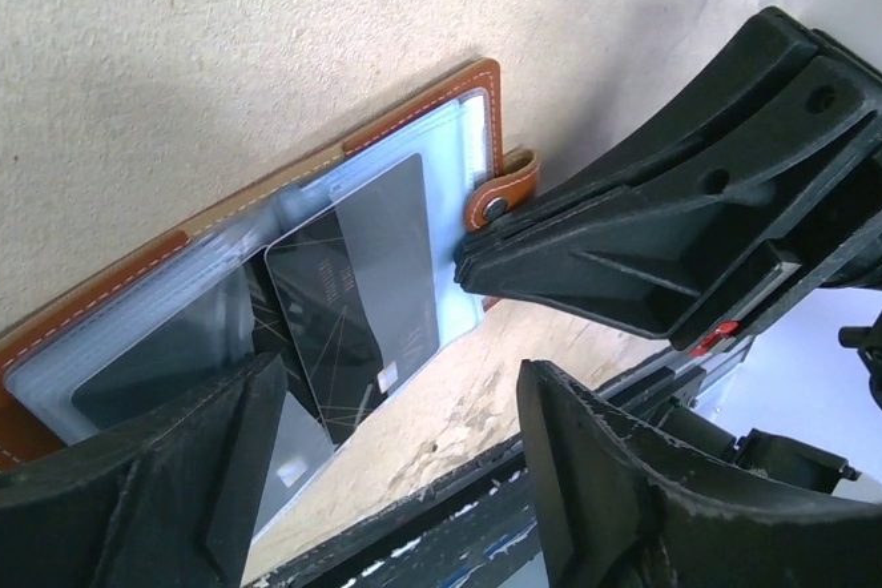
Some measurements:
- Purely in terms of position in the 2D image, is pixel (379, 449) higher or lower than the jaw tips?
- lower
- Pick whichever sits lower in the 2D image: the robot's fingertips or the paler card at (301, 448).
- the paler card at (301, 448)
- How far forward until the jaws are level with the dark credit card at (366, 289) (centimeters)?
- 2.9 centimeters
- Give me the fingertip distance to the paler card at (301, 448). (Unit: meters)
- 0.051 meters
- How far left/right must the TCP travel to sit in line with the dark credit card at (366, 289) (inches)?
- 0.4 inches left
